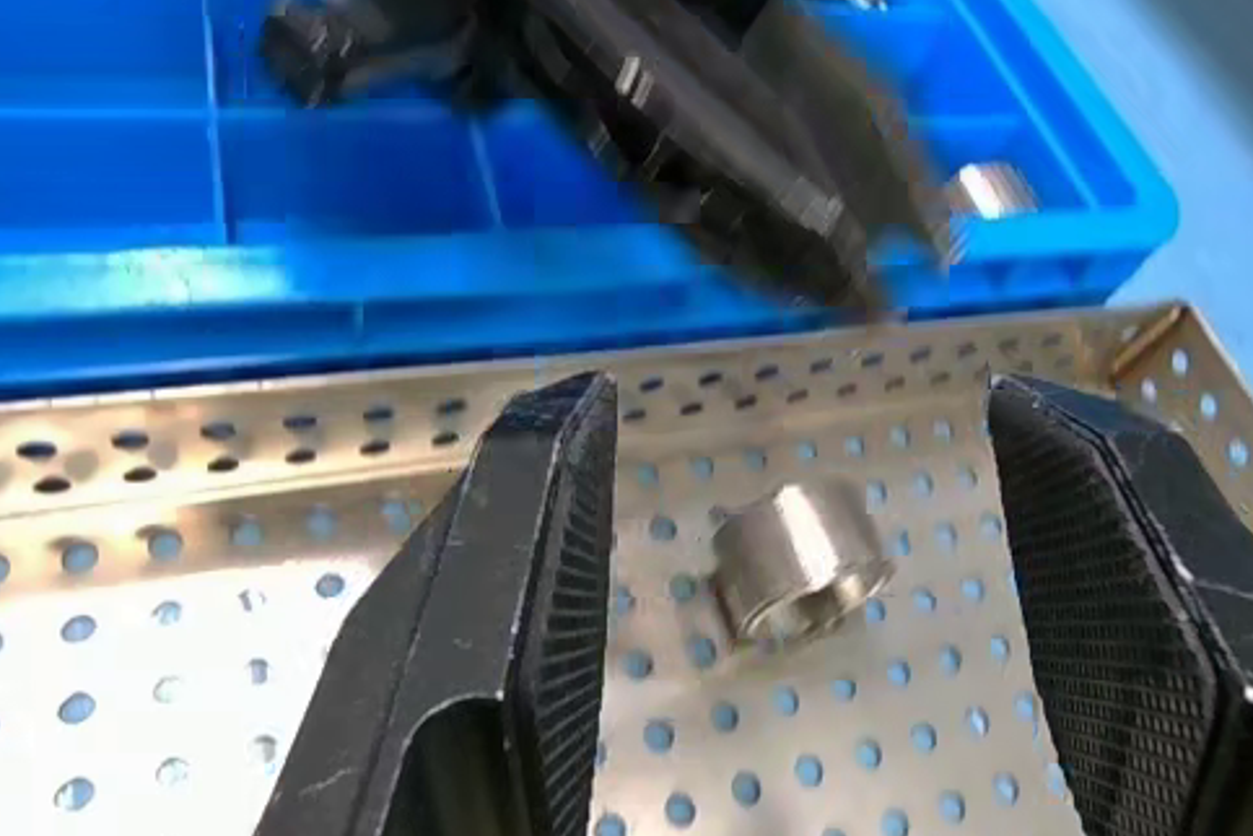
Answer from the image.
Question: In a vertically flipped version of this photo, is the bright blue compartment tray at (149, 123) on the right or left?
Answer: left

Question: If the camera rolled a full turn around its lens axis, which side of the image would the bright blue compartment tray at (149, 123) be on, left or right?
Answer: left

